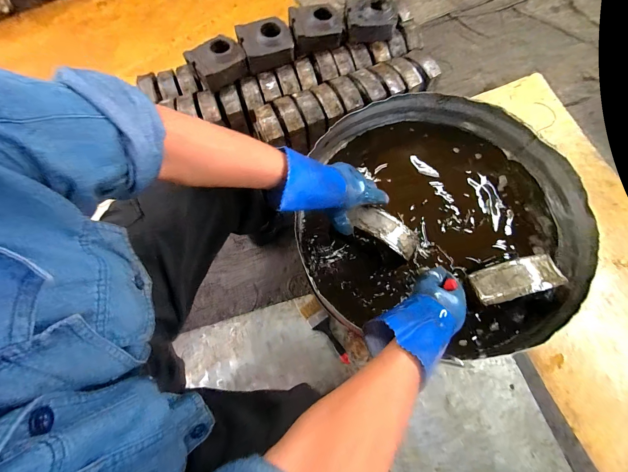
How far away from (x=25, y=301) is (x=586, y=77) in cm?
189.8

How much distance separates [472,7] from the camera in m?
1.424

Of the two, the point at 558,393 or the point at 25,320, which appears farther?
the point at 558,393

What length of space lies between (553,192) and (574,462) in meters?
0.715

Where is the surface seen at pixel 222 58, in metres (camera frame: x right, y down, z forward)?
(-0.335, -0.648, 0.969)

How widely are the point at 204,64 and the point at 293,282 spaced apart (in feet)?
2.763

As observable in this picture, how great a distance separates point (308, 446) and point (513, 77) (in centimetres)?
163.4

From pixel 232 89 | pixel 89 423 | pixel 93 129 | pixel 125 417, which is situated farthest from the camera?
pixel 232 89

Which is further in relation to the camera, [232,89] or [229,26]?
[229,26]

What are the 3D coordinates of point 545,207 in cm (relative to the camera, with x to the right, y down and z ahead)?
(52.6, -6.6, 60.2)

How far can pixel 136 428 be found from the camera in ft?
0.747

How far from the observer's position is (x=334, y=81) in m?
1.012

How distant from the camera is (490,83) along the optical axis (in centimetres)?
122.2

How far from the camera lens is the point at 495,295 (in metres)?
0.475

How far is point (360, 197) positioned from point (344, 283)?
20.9cm

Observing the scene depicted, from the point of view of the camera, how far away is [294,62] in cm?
104.0

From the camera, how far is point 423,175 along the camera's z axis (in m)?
0.657

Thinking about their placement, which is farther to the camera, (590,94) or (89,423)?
(590,94)

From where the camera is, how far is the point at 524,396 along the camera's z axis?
75.7cm

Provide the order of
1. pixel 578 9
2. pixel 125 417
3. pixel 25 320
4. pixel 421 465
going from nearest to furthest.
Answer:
pixel 25 320, pixel 125 417, pixel 421 465, pixel 578 9

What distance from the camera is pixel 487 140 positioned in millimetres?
674

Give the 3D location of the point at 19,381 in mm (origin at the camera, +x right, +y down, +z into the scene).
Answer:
(-189, 94, 170)

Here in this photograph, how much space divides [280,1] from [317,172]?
164.6cm
